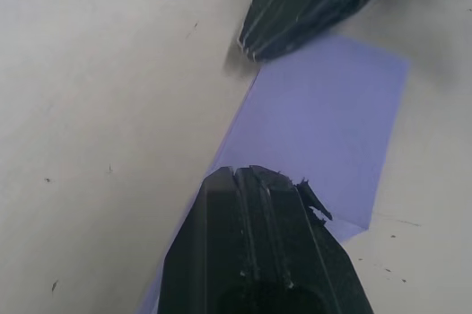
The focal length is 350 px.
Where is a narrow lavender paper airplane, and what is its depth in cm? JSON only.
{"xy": [314, 120], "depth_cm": 11.4}
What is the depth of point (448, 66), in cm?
13.8
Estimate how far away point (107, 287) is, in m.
0.091
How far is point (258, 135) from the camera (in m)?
0.110
